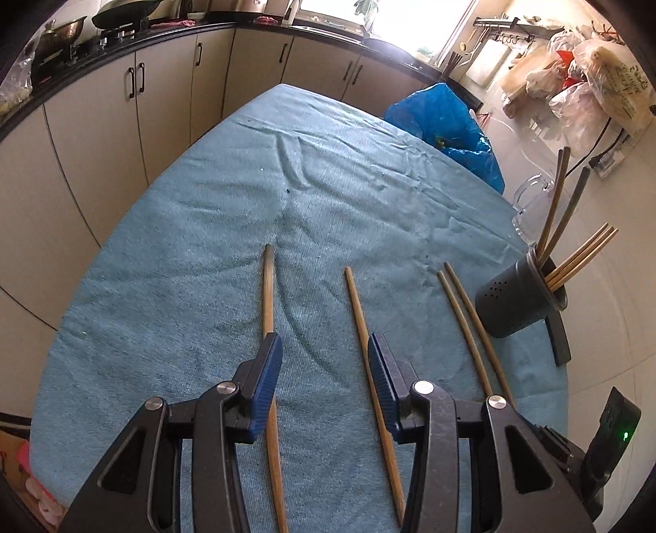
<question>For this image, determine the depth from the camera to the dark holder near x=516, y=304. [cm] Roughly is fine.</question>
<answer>Around 21cm</answer>
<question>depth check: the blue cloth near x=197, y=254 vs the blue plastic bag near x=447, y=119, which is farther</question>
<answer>The blue plastic bag</answer>
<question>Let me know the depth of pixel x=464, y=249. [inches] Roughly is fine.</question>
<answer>Around 12in</answer>
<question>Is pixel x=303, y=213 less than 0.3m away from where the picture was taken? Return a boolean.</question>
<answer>True</answer>
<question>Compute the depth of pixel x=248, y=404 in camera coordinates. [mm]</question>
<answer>Around 72mm</answer>
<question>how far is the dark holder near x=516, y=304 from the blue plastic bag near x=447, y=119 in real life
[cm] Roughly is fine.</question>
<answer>Around 69cm</answer>
